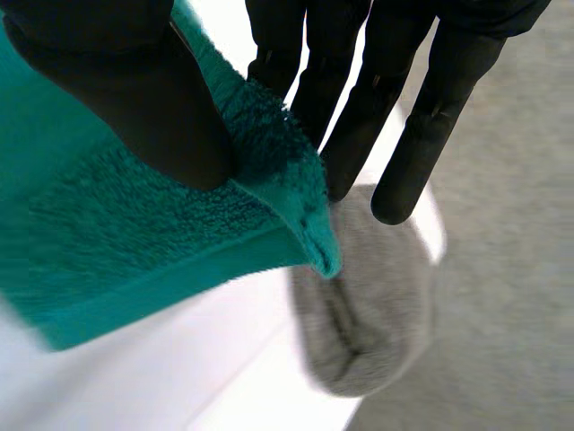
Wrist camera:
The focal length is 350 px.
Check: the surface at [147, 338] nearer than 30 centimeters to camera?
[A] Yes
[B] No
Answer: [A]
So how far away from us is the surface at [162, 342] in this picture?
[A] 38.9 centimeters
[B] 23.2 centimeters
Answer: [B]
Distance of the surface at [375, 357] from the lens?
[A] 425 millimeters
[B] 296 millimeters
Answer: [B]
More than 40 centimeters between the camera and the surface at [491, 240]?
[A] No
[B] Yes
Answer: [B]
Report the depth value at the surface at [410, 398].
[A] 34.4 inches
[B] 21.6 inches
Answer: [A]
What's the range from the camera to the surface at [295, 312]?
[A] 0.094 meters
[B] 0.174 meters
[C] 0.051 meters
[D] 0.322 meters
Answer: [D]
